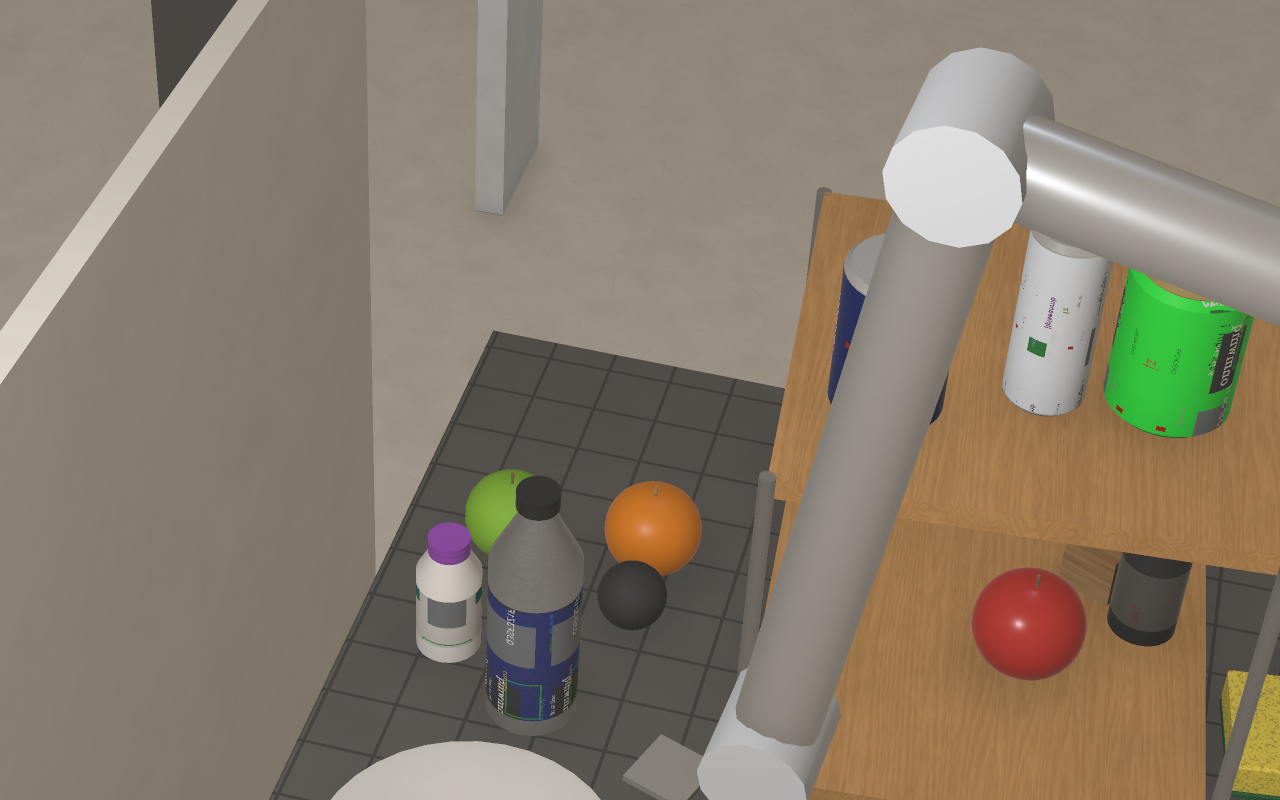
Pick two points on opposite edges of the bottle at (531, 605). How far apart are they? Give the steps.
Actual size ≈ 6.3 cm
Opposite edges: (487, 604), (581, 607)
Size in pixels = √((581 - 487)² + (607 - 604)²) = 94 px
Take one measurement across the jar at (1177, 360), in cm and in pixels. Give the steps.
Actual size ≈ 8.0 cm
Opposite edges: (1112, 344), (1238, 376)
Size in pixels = √((1238 - 1112)² + (376 - 344)²) = 130 px
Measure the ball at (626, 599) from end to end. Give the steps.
Actual size ≈ 5.0 cm
Opposite edges: (607, 619), (656, 570)
Size in pixels = √((656 - 607)² + (619 - 570)²) = 69 px
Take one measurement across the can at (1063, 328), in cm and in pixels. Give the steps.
Actual size ≈ 5.2 cm
Opposite edges: (1014, 318), (1097, 335)
Size in pixels = √((1097 - 1014)² + (335 - 318)²) = 85 px
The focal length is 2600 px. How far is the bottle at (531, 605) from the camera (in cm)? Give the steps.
Distance from the camera = focal length × actual size / size in pixels = 2600 × 6.3 / 94 = 174.3 cm
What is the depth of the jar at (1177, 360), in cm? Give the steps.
Distance from the camera = focal length × actual size / size in pixels = 2600 × 8.0 / 130 = 160.0 cm
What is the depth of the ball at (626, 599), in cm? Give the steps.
Distance from the camera = focal length × actual size / size in pixels = 2600 × 5.0 / 69 = 188.4 cm
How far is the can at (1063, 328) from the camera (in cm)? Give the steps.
Distance from the camera = focal length × actual size / size in pixels = 2600 × 5.2 / 85 = 159.1 cm
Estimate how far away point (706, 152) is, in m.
3.655
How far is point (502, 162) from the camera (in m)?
3.454
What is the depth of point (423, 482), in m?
2.015
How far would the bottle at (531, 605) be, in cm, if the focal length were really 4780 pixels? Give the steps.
Distance from the camera = focal length × actual size / size in pixels = 4780 × 6.3 / 94 = 320.4 cm
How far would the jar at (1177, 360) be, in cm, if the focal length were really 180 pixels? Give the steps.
Distance from the camera = focal length × actual size / size in pixels = 180 × 8.0 / 130 = 11.1 cm
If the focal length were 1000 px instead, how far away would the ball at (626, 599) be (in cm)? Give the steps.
Distance from the camera = focal length × actual size / size in pixels = 1000 × 5.0 / 69 = 72.5 cm
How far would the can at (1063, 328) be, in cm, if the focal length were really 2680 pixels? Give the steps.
Distance from the camera = focal length × actual size / size in pixels = 2680 × 5.2 / 85 = 164.0 cm
